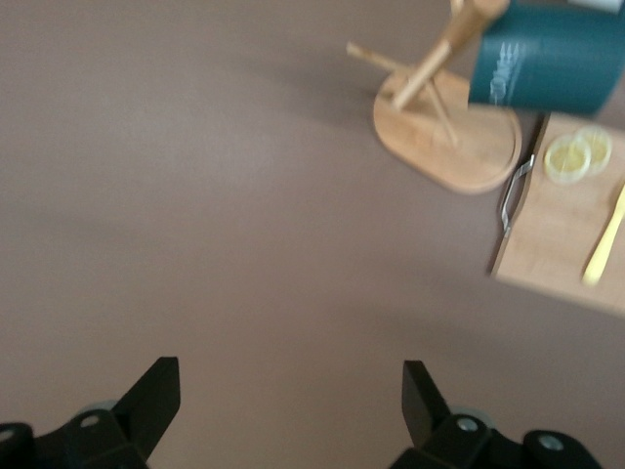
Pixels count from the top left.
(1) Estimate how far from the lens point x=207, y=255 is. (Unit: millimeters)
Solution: 562
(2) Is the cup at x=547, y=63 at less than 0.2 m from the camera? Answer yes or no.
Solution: no
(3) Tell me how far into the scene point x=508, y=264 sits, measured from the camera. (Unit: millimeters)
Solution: 543
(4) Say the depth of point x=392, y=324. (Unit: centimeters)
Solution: 57.0
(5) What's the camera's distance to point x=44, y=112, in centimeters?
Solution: 54.2
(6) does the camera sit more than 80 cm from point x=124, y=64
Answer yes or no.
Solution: no
